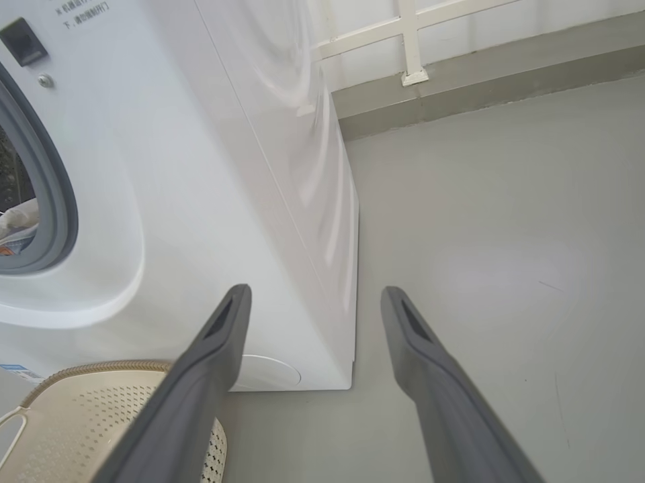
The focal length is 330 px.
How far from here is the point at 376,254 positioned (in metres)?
0.605

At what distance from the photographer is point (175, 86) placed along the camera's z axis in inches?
6.97

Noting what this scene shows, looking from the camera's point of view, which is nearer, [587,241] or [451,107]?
[587,241]

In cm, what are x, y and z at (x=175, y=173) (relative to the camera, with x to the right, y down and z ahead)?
(-9.7, -4.5, 21.6)

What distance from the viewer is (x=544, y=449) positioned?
0.337m

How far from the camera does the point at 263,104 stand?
0.267m

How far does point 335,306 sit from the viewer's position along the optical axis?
40.2cm

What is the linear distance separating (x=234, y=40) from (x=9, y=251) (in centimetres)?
31.5

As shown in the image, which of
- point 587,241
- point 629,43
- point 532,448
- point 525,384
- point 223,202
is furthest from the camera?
point 629,43

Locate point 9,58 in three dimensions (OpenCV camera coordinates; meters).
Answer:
(-0.189, -0.112, 0.184)

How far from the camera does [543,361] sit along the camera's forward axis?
39.7cm

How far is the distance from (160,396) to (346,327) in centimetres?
39.3

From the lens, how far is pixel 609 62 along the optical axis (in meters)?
0.754

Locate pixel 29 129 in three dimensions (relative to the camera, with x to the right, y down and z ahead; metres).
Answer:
(-0.204, -0.078, 0.217)

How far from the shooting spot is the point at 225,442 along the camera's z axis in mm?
422

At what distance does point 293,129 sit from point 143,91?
17.6cm

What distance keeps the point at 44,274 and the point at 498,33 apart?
114.9cm

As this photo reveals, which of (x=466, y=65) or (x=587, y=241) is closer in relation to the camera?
(x=587, y=241)

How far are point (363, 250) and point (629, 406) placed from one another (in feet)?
1.303

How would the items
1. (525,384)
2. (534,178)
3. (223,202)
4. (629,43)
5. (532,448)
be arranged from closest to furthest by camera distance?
(223,202)
(532,448)
(525,384)
(534,178)
(629,43)

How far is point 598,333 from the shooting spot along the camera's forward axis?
0.401 m

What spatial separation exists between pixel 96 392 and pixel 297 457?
0.987 feet
